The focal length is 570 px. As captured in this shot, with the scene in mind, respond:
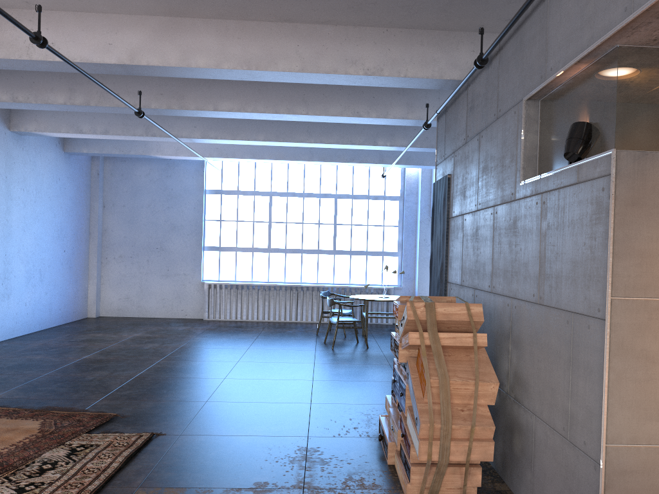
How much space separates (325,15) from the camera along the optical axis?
18.6 ft

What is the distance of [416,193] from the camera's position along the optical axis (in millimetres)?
13378

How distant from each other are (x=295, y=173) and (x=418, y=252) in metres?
3.40

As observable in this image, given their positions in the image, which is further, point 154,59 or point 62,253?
point 62,253

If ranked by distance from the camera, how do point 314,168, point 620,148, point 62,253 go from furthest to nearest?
point 314,168, point 62,253, point 620,148

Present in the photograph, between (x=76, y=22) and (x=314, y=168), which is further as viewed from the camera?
(x=314, y=168)

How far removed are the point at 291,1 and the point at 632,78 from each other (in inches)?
138

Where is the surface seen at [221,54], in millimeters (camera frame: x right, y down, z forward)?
(-1361, -2095, 5836)

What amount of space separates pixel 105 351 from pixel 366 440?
545 cm

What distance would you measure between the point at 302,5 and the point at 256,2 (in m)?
0.44

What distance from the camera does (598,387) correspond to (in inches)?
109

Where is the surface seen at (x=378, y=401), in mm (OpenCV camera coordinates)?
(267, 1557, 6233)

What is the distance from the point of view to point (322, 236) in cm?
1339

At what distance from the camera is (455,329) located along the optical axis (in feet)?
12.9

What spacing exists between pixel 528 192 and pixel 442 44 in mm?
2815

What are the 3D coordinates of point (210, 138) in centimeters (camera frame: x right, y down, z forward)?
(-241, -204, 960)

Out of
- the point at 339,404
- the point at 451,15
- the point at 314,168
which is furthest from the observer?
the point at 314,168

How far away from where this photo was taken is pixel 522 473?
12.3ft

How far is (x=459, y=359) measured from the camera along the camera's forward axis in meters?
3.80

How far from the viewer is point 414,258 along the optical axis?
1339 centimetres

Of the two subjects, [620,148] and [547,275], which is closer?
[620,148]

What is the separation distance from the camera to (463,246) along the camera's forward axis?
5550 mm

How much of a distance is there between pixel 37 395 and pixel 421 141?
682cm
